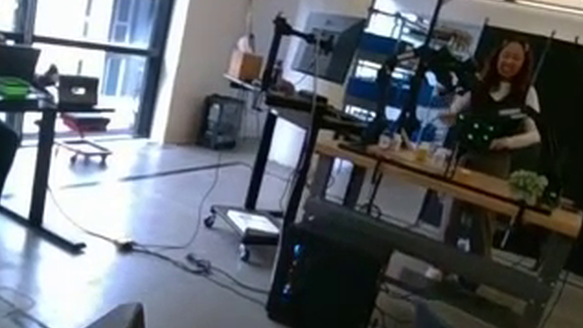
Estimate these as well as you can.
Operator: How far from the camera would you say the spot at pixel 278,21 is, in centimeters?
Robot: 333.2 centimeters
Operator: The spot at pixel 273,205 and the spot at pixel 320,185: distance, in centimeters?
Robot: 97.5 centimeters
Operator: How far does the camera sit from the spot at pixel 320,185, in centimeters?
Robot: 328.9 centimeters
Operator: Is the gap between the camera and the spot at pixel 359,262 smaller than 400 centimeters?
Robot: yes
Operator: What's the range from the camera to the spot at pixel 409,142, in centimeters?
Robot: 319.8 centimeters
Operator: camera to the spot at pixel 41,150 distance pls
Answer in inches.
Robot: 117.8 inches
